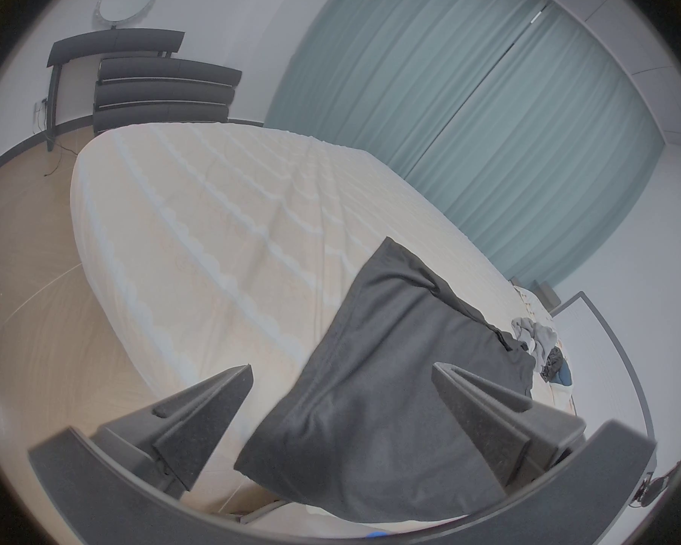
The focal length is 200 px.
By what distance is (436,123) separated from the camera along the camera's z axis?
1156mm

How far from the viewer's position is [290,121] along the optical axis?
64.43 inches

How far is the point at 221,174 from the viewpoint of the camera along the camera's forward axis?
0.259 m

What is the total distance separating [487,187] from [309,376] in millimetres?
1730

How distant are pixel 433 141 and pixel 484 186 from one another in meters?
0.529

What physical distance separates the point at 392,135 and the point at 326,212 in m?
1.475

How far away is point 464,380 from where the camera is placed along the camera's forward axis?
0.065 metres

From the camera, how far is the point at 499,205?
1215 millimetres

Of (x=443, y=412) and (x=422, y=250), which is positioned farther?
(x=422, y=250)

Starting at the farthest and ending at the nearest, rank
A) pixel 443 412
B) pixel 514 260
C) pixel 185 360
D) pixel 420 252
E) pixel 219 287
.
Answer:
pixel 514 260 > pixel 420 252 > pixel 443 412 > pixel 219 287 > pixel 185 360

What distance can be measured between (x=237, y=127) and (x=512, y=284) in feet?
7.138

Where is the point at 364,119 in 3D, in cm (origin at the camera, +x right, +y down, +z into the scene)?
(19.4, -127.3, 136.2)

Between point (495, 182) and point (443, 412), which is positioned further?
point (495, 182)

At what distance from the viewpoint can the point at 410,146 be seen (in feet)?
4.346

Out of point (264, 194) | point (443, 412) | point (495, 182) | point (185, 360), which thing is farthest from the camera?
point (495, 182)

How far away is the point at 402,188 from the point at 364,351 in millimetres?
964

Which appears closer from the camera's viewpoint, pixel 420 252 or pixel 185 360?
pixel 185 360

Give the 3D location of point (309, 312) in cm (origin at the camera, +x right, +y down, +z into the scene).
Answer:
(-3.1, 4.1, 19.6)

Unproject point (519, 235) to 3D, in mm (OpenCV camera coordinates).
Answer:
(1459, -306, 1222)

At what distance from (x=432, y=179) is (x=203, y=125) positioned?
1.529 m

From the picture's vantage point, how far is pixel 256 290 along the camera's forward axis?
180mm

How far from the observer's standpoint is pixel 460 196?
4.365 ft

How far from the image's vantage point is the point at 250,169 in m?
0.305
